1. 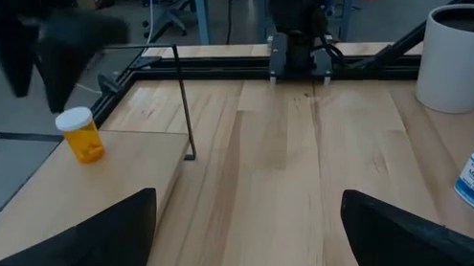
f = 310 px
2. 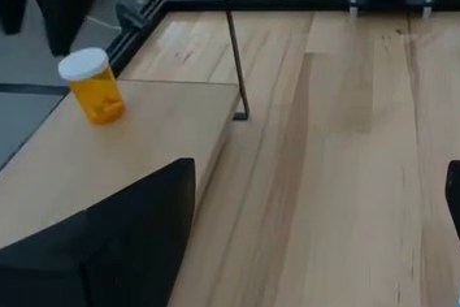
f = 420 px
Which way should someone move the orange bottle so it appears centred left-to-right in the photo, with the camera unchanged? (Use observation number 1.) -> Right
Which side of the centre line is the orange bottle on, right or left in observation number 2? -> Left
